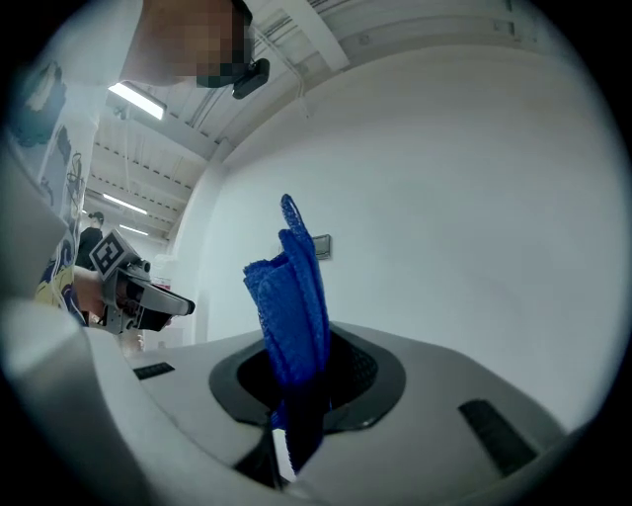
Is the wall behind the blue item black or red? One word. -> Neither; white.
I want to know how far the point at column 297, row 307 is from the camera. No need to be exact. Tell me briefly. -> Close to 7 cm.
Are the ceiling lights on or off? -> They are on.
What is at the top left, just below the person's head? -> A lit ceiling light.
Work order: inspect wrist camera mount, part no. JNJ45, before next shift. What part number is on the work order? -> The part number is JNJ45.
